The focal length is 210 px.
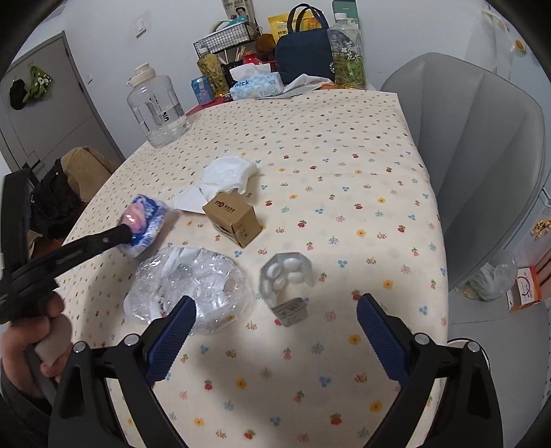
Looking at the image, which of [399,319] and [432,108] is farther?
[432,108]

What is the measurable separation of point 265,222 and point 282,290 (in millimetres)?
73

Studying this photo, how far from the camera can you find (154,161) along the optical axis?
389 mm

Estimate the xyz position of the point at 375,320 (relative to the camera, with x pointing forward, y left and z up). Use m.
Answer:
(0.086, -0.047, -0.039)

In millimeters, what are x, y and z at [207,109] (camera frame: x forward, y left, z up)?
(515, 200, 372)

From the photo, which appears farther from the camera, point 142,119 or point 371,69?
point 371,69

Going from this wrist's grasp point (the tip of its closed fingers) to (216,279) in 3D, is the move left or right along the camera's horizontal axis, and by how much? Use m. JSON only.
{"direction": "left", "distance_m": 0.045}

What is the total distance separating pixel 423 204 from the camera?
0.171 metres

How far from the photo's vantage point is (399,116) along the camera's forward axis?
0.310m

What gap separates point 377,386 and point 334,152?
0.250 metres

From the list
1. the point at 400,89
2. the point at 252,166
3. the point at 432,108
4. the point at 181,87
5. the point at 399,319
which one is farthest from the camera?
the point at 181,87

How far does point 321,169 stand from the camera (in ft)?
0.761

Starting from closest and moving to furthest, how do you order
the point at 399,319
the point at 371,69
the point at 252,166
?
the point at 399,319, the point at 252,166, the point at 371,69

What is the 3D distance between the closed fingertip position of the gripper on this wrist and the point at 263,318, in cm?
2.8

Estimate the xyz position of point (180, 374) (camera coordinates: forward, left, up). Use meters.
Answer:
(0.124, 0.072, -0.105)

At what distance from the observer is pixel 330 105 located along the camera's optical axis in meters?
0.354

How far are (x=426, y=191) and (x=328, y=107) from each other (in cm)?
27.3

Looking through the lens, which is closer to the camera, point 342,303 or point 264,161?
point 342,303

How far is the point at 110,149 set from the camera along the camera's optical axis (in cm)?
129.6

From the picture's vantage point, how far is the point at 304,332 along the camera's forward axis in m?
0.131

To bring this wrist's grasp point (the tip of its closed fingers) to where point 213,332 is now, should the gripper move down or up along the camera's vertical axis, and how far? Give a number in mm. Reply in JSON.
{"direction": "down", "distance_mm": 35}

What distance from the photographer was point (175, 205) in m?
0.244

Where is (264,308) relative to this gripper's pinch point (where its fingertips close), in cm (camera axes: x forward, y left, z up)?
(1.8, 0.9, -1.6)

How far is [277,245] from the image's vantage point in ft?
0.592

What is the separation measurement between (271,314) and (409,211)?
0.153m

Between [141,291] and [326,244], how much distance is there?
0.542ft

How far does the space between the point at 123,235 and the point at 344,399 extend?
240mm
